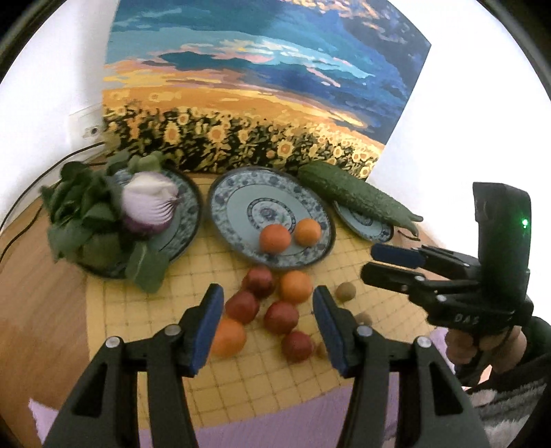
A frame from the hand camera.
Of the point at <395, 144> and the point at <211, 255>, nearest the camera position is the point at <211, 255>.
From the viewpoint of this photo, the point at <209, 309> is 9.1 cm away.
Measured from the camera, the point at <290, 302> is 20.3 cm away.
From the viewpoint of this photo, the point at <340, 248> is 29.5 cm away.
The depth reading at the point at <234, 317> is 17.1 cm.
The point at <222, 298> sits 11.2 cm from the camera.
